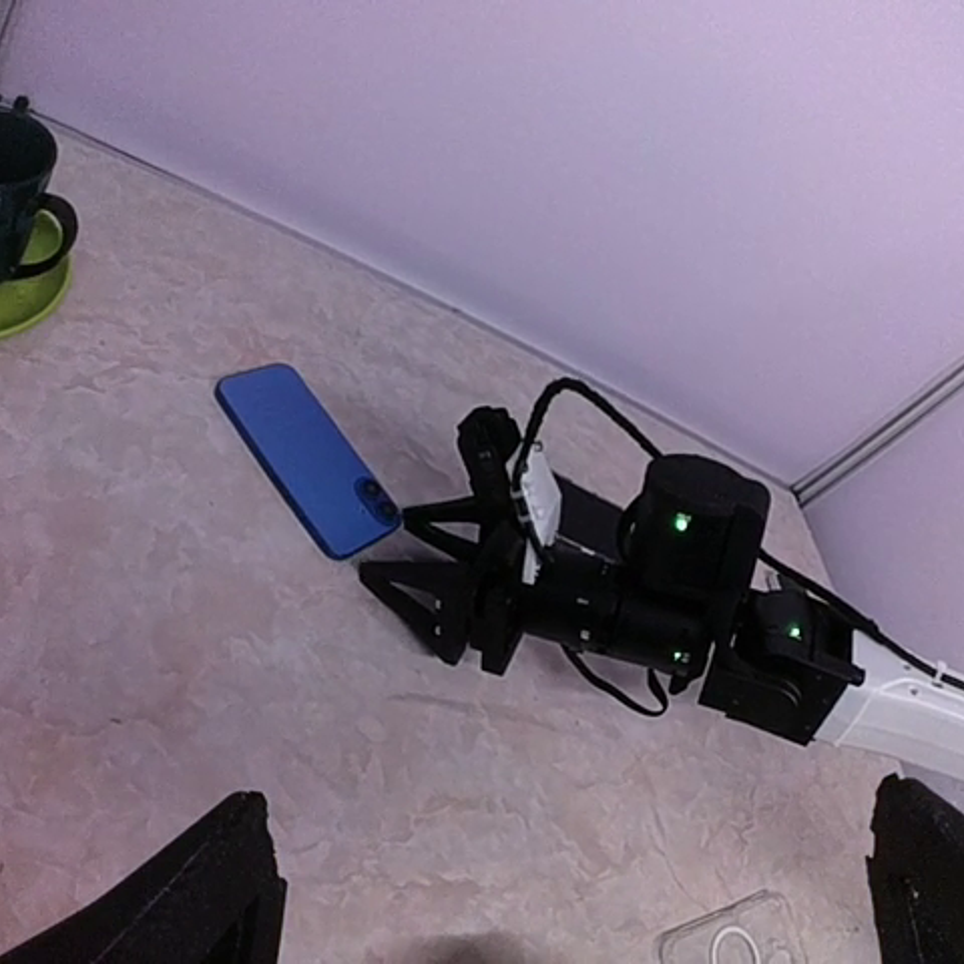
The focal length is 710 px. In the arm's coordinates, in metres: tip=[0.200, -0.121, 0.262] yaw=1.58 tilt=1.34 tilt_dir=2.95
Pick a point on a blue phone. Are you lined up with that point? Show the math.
Blue phone: pixel (336, 497)
Where the gripper would land if lowered straight down: (178, 940)
Error right in the picture ≈ 0.023 m
Error up in the picture ≈ 0.282 m
Picture right, in the arm's axes = (cos(yaw), sin(yaw)) = (cos(1.58), sin(1.58)) = (-0.009, 1.000)
Picture up, in the arm's axes = (-sin(yaw), cos(yaw)) = (-1.000, -0.009)
Move = error right × picture right + error up × picture up = 0.023 × (-0.009, 1.000) + 0.282 × (-1.000, -0.009) = (-0.282, 0.020) m
New position = tip + move = (0.200, -0.121) + (-0.282, 0.020) = (-0.082, -0.101) m
Length of the move = √((-0.282)² + 0.020²) = 0.283 m
Lined up (within 0.02 m)? 0.283 ≥ 0.02, so no
